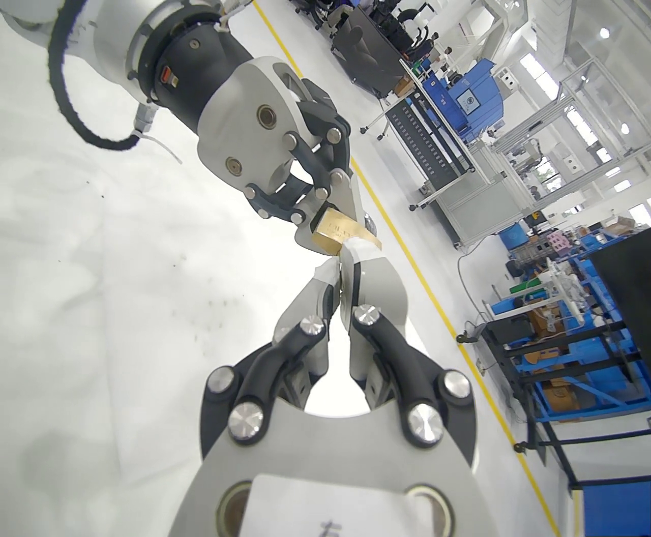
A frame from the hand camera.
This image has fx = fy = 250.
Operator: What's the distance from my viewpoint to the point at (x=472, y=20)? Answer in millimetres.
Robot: About 4707 mm.
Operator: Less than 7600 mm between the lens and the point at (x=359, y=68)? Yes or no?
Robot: Yes.
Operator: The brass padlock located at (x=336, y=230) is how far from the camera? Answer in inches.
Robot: About 6 in.
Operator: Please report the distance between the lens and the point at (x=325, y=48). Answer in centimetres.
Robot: About 366 cm.
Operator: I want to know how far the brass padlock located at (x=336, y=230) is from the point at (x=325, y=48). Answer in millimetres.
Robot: About 4771 mm.
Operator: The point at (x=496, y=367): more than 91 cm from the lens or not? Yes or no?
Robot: Yes.
